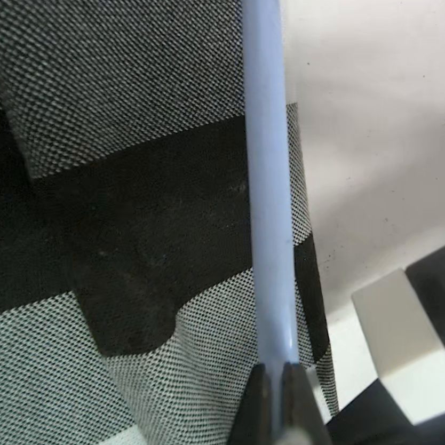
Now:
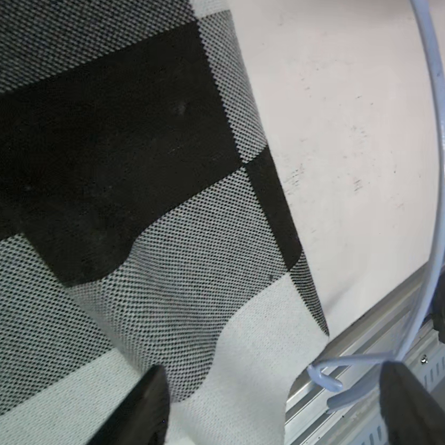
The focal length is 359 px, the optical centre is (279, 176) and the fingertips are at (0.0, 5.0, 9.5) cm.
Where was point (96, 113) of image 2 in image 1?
[167, 184]
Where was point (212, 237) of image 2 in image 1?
[248, 318]
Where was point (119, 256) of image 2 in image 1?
[168, 330]
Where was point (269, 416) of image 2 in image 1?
out of view
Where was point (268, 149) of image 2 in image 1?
[312, 236]
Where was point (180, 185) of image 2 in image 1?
[226, 262]
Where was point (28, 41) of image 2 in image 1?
[123, 111]
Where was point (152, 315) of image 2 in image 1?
[188, 396]
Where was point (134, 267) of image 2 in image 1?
[178, 342]
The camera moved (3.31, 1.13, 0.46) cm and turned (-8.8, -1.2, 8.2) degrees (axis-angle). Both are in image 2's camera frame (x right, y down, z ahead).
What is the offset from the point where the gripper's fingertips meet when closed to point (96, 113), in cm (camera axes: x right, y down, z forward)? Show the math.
Same point in image 1: (167, 184)
Lens distortion: small
Without the rotation = (167, 184) rotated by (8.8, 1.2, -8.2) degrees = (173, 144)
Disparity in x = 173 − 96 = 77 px
Pixels from centre = 173 − 279 = -106 px
Depth = (focal length × move right − pixels from centre × move ahead) / disparity = (359 × 3.31 − (-106) × 0.46) / 77 = (1188.29 − (-48.76)) / 77 = 1237.05 / 77 = 16.1 cm
Right of the camera ≈ -8.2 cm
Down from the camera ≈ -2.6 cm
From the fingertips = (right, down, depth) − fingertips = (-8.2, -2.6, 16.1) − (0.0, 5.0, 9.5) = (-8.2, -7.6, 6.6) cm
Between the fingers? no
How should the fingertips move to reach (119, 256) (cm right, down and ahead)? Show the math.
Same point in image 1: (168, 330)
Lens distortion: small
Without the rotation = (168, 330) rotated by (8.8, 1.2, -8.2) degrees = (200, 280)
Disparity in x = 200 − 119 = 81 px
Pixels from centre = 200 − 279 = -79 px
Depth = (focal length × move right − pixels from centre × move ahead) / disparity = (359 × 3.31 − (-79) × 0.46) / 81 = (1188.29 − (-36.34)) / 81 = 1224.63 / 81 = 15.1 cm
Right of the camera ≈ -6.8 cm
Down from the camera ≈ 3.2 cm
From the fingertips = (right, down, depth) − fingertips = (-6.8, 3.2, 15.1) − (0.0, 5.0, 9.5) = (-6.8, -1.8, 5.6) cm
Between the fingers? no
